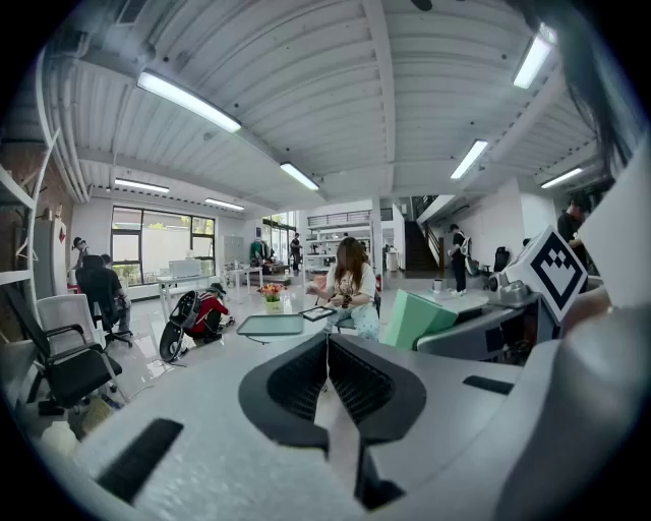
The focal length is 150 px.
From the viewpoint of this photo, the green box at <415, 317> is 13 centimetres away.
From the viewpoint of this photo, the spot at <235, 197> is 364 centimetres away.
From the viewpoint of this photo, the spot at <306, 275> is 444 centimetres away.
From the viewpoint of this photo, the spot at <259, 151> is 197 centimetres away.
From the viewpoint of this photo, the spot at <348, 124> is 177 centimetres away.
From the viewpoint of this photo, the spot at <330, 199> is 452 centimetres away.
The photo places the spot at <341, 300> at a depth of 111 centimetres.
